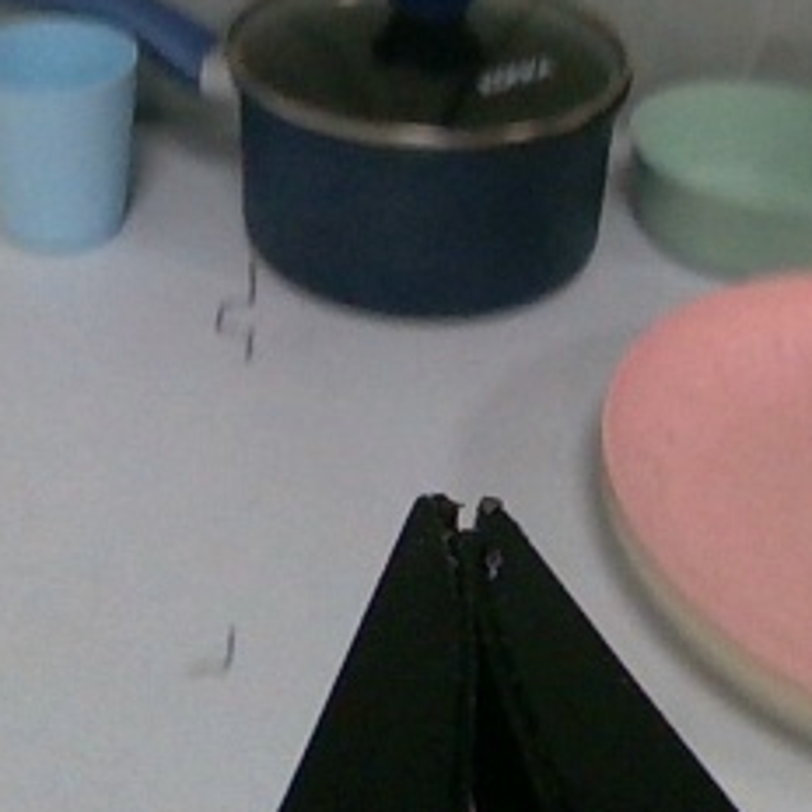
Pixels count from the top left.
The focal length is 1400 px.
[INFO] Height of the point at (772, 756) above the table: 0.0 cm
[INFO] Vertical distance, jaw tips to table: 26.7 cm
